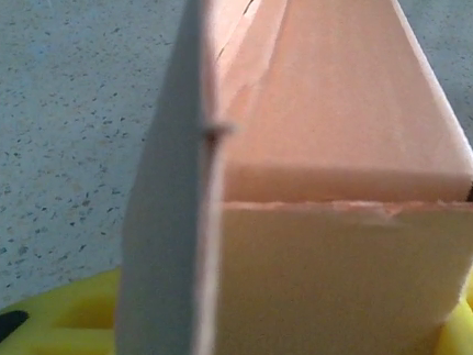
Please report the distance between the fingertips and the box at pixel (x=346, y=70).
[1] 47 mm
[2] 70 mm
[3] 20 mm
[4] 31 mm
1
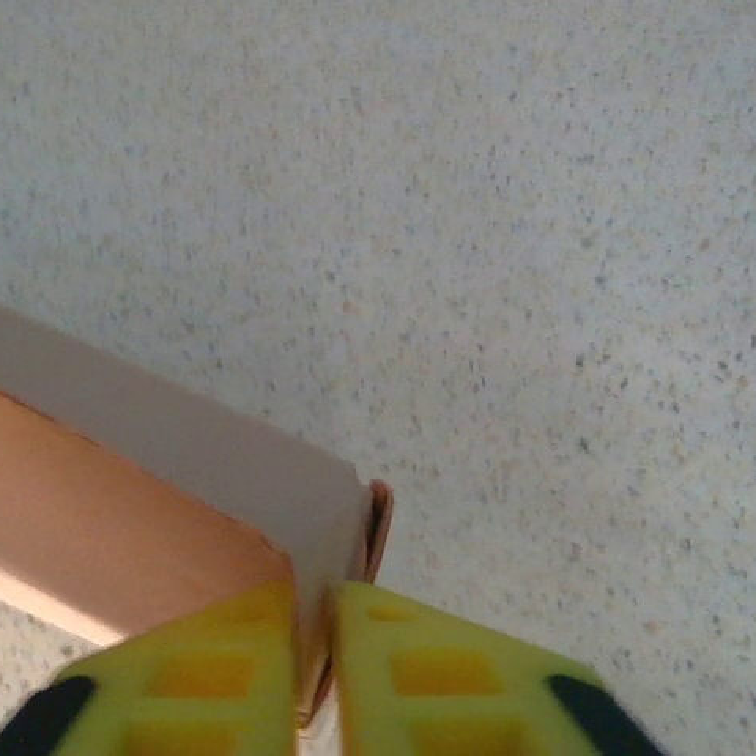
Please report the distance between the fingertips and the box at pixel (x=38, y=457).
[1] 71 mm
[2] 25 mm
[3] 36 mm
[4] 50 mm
4
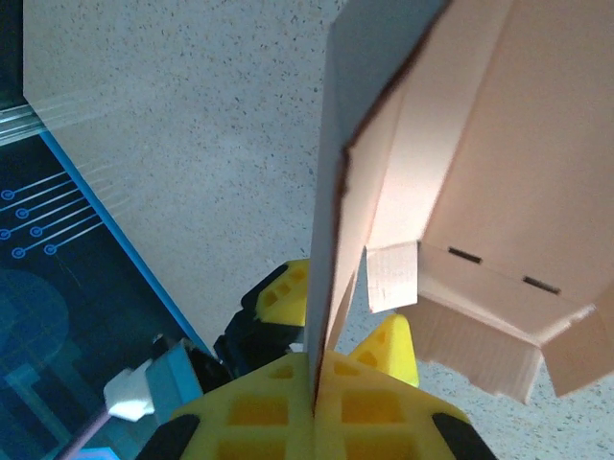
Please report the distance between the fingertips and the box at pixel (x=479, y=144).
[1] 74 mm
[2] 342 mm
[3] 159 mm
3
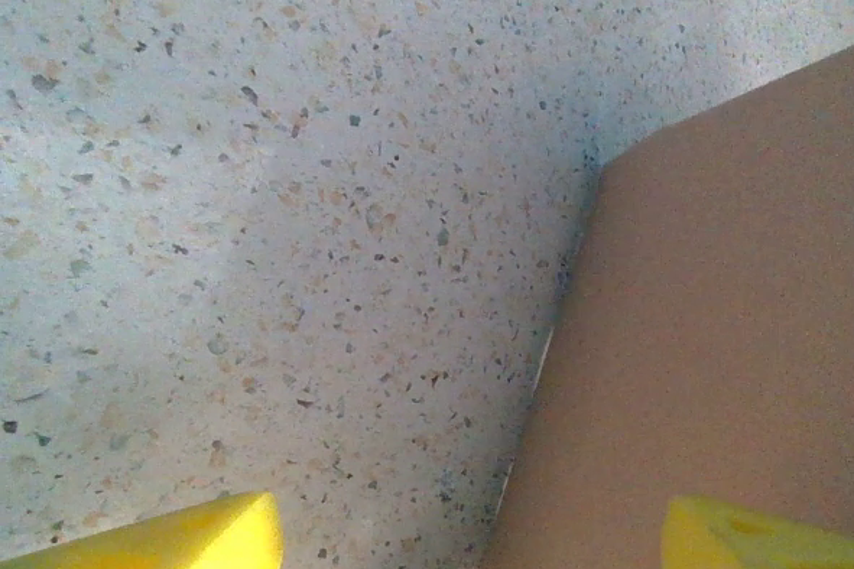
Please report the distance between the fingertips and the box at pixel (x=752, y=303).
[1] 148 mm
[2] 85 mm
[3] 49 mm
2
